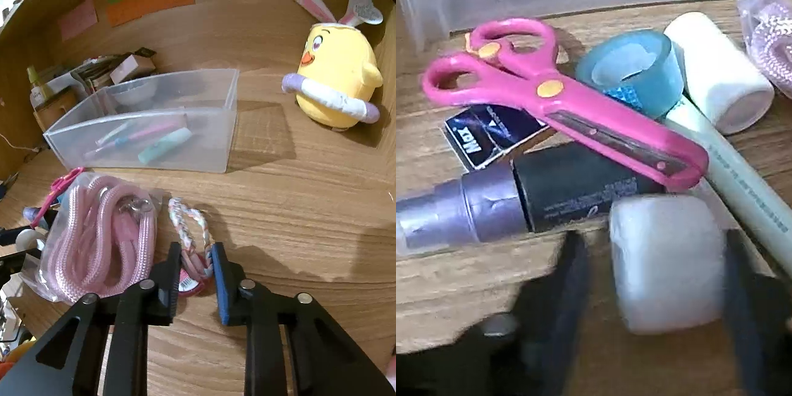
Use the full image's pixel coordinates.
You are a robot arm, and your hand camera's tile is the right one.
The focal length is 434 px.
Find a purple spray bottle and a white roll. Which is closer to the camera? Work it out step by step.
Purple spray bottle: at (514, 204), depth ≈ 12.3 cm
White roll: at (666, 271), depth ≈ 10.3 cm
Comparison: 10.3 < 12.3
Closer to the camera: white roll
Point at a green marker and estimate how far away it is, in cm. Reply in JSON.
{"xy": [761, 215], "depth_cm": 14.0}
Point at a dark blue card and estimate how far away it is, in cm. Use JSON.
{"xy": [490, 134], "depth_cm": 15.2}
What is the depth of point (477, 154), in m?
0.147
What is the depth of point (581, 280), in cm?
10.3
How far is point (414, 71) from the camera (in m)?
0.175
